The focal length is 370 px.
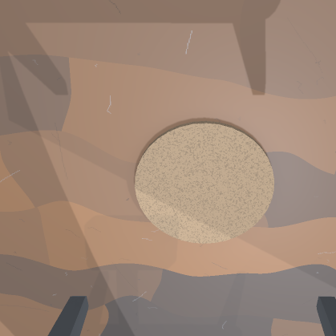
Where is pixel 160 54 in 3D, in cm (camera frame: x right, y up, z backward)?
(-0.4, 6.4, -21.0)

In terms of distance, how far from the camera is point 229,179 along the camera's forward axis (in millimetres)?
239

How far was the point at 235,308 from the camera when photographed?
30.0 centimetres

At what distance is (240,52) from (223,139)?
5.2 cm

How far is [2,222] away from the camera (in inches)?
10.83

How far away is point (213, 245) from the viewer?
271 millimetres

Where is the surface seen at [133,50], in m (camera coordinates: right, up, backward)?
(-0.019, 0.066, -0.211)

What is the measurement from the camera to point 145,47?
20.9cm

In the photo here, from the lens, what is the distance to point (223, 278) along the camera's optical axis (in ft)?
0.935

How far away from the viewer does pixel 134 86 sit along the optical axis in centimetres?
22.0

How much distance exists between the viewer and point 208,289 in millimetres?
292

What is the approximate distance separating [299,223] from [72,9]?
0.197 metres

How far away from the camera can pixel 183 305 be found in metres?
0.302

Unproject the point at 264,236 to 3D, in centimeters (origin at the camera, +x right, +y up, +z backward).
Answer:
(7.1, -5.0, -26.3)
